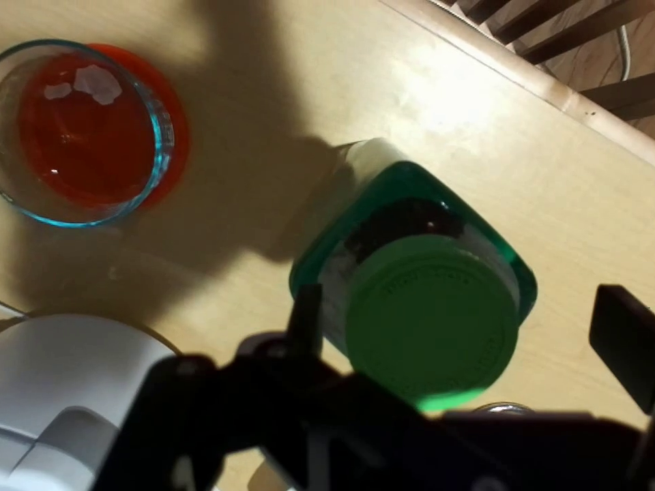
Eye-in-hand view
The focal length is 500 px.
- Tell me how far into the scene pixel (398, 185) sits, measured from the camera.
A. 11.1 cm
B. 18.5 cm
C. 6.7 cm
- B.
- Tell me how far into the scene pixel (80, 127) sits, measured from the camera.
A. 48.7 cm
B. 95.2 cm
- A.
- Tell me how far into the scene pixel (64, 73) sits, measured from the camera.
A. 383.4 cm
B. 190.1 cm
C. 46.7 cm
D. 94.2 cm
- C.
- Tell me how far into the scene pixel (441, 219) sits, measured from the camera.
A. 17.4 cm
B. 12.0 cm
- A.
- Tell me how far into the scene pixel (63, 440) sits, measured from the camera.
A. 116.7 cm
B. 35.3 cm
C. 64.2 cm
D. 19.4 cm
- B.
- Tell me how far into the scene pixel (140, 88) sits, measured from the camera.
A. 41.4 cm
B. 25.4 cm
- A.
